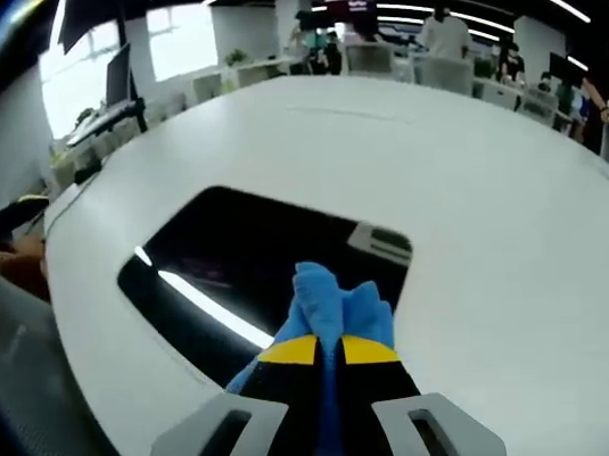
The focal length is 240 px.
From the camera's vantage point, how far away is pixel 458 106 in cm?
52.9

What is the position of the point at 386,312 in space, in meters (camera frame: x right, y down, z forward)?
(0.044, 0.046, 0.119)

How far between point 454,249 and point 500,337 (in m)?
0.083

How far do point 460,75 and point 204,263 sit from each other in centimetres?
172.3

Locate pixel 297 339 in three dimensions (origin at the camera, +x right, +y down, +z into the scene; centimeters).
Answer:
(-0.3, 5.0, 10.1)

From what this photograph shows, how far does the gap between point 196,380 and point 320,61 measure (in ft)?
14.588

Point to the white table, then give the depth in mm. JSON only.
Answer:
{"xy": [509, 224], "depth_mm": 180}

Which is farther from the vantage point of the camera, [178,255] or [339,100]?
[339,100]

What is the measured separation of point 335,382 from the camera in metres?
0.080

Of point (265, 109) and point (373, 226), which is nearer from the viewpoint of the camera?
point (373, 226)

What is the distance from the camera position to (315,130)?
0.379 m

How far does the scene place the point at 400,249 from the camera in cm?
16.8

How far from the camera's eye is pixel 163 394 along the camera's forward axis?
0.106 m

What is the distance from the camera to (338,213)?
215 mm

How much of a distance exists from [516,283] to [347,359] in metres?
0.162

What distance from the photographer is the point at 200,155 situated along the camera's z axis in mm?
359

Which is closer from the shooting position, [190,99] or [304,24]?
[304,24]

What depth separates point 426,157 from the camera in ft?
0.941
